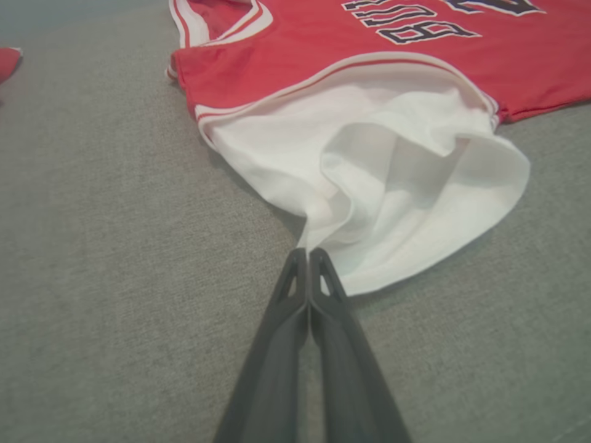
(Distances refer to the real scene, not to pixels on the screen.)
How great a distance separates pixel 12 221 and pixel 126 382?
0.10 meters

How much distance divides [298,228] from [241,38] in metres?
0.14

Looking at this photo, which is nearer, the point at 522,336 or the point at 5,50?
the point at 522,336

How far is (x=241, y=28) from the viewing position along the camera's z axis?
20.6 centimetres

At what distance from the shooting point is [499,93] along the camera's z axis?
169 mm

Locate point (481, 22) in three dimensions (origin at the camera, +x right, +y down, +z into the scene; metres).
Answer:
(0.139, -0.149, 0.218)

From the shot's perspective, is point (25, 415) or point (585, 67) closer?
point (25, 415)

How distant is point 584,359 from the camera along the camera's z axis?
0.10 meters

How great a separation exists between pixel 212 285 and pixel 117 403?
51mm

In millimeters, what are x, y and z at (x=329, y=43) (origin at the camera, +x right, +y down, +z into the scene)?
(23, -119, 204)

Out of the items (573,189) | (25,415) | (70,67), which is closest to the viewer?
(25,415)

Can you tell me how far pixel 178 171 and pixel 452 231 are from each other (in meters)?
0.13

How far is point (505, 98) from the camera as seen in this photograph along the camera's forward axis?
6.54 inches

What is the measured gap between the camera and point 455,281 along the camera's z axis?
120 mm

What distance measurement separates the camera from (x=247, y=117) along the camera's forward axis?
0.476 ft

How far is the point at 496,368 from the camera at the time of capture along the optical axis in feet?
0.34

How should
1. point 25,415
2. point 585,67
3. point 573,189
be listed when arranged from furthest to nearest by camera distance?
point 585,67 → point 573,189 → point 25,415

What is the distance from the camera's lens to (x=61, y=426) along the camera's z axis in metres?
0.10

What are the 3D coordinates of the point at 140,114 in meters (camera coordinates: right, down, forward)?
(-0.090, -0.062, 0.182)

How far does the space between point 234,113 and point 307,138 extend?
0.117 ft

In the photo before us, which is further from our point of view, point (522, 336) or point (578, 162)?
point (578, 162)

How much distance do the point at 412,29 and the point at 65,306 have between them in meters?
0.26

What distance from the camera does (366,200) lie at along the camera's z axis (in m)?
0.12
